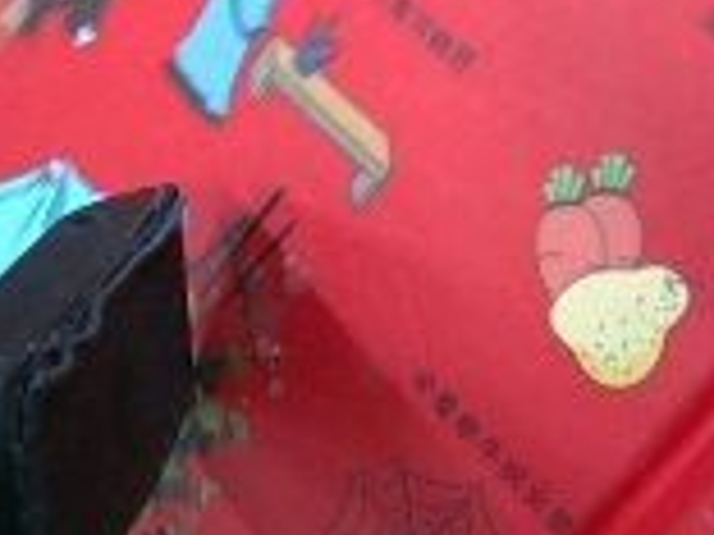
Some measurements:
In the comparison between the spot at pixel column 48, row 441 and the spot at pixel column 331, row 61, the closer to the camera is the spot at pixel column 48, row 441.
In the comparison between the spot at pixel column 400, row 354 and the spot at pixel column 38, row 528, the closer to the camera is the spot at pixel column 38, row 528.
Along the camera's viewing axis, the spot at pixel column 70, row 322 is 7cm out.
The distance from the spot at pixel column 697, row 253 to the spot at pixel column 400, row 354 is 3cm.
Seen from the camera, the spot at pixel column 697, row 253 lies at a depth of 8cm.
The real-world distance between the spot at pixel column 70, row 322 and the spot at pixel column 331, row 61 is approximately 5cm.
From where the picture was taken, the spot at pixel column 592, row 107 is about 8cm away.
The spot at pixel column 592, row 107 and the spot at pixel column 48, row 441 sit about 5cm from each other.
